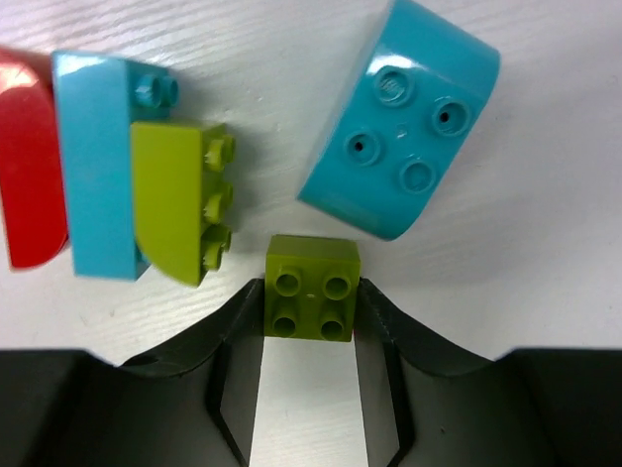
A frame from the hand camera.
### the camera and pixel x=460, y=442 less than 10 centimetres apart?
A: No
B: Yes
B: Yes

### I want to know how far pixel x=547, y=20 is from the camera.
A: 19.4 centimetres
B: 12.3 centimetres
B: 12.3 centimetres

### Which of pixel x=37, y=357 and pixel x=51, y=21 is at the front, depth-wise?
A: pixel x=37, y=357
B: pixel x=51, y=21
A: pixel x=37, y=357

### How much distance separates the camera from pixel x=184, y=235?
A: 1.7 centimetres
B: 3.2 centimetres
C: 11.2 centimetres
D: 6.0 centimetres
C: 11.2 centimetres

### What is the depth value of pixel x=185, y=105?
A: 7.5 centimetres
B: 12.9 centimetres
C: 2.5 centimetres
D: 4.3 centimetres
B: 12.9 centimetres

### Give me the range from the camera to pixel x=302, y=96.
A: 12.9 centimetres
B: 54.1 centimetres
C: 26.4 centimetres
A: 12.9 centimetres

